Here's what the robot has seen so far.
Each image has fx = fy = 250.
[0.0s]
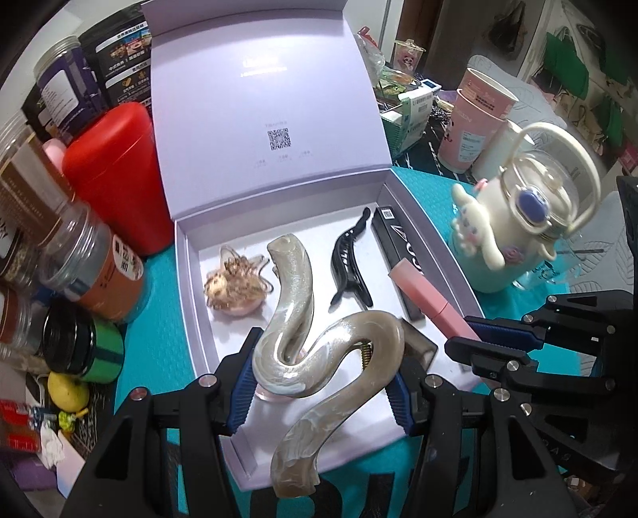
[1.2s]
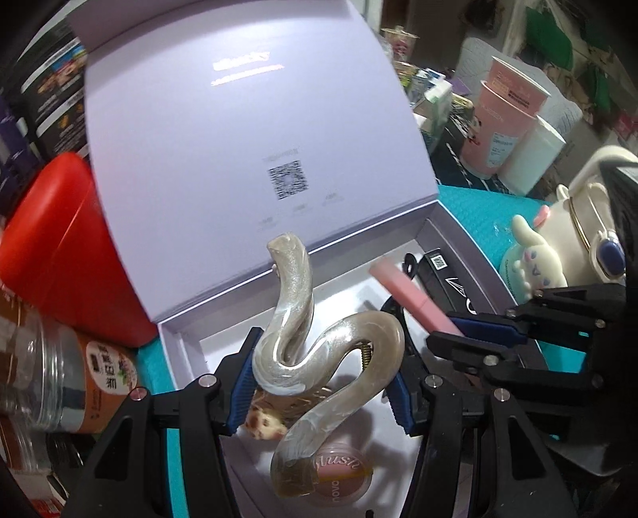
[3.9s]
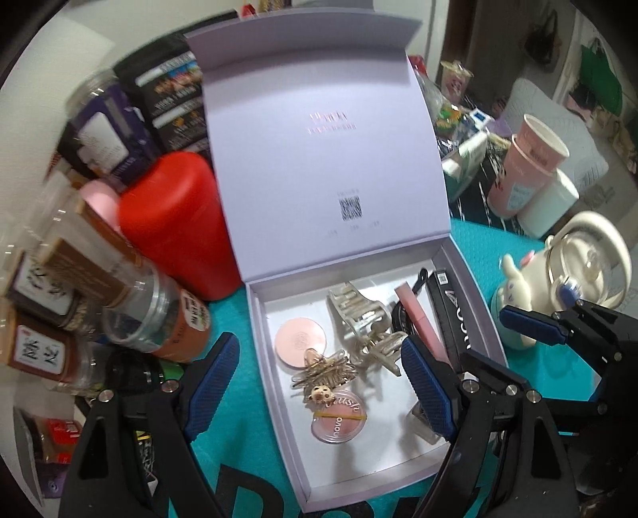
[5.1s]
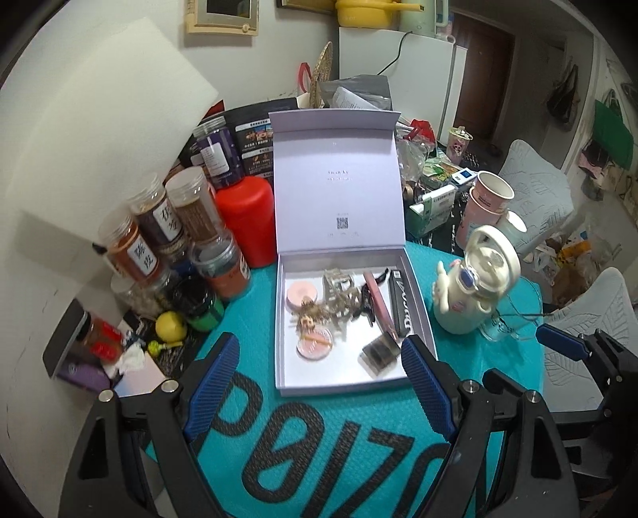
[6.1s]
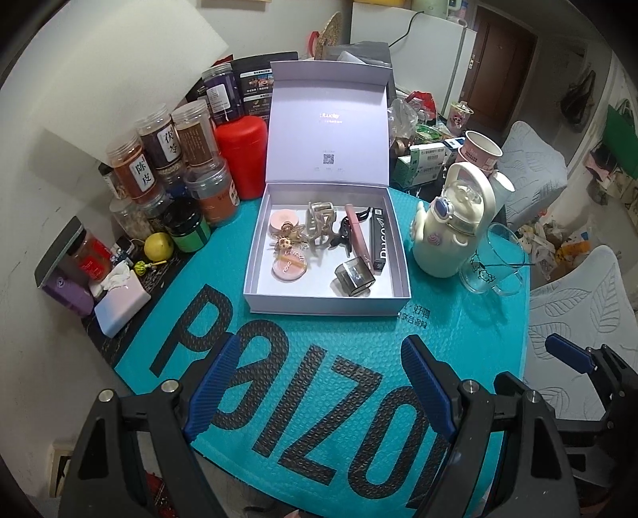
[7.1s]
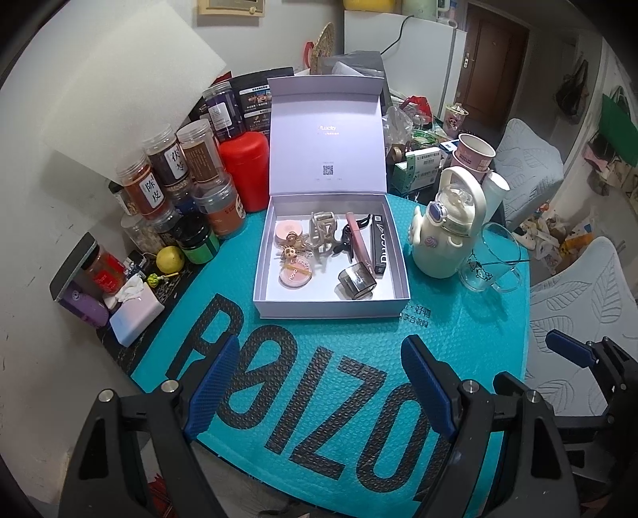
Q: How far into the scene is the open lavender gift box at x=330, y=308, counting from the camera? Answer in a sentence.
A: The distance from the camera to the open lavender gift box at x=330, y=308 comes out to 13.6 inches.
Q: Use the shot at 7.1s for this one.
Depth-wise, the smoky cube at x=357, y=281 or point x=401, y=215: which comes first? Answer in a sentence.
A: Of point x=401, y=215 and the smoky cube at x=357, y=281, the one nearer the lens is the smoky cube at x=357, y=281.
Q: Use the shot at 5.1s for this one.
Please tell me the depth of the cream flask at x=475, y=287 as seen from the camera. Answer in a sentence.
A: The camera is separated from the cream flask at x=475, y=287 by 10.6 inches.
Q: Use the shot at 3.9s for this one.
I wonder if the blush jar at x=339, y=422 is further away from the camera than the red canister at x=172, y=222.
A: Yes.
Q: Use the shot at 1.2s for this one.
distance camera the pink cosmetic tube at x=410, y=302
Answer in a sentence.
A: Measured from the camera, the pink cosmetic tube at x=410, y=302 is 5.6 inches away.
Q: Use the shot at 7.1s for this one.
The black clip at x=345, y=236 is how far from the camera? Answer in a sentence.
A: Relative to the camera, the black clip at x=345, y=236 sits at a depth of 17.2 inches.
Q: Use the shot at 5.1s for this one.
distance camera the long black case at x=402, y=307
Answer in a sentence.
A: The z-distance from the camera to the long black case at x=402, y=307 is 14.8 inches.
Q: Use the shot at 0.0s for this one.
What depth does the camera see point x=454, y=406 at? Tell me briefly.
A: Looking through the camera, point x=454, y=406 is about 2.4 inches away.
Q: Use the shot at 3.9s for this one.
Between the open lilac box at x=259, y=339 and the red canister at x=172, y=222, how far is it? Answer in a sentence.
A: From the red canister at x=172, y=222 to the open lilac box at x=259, y=339 it is 4.9 inches.
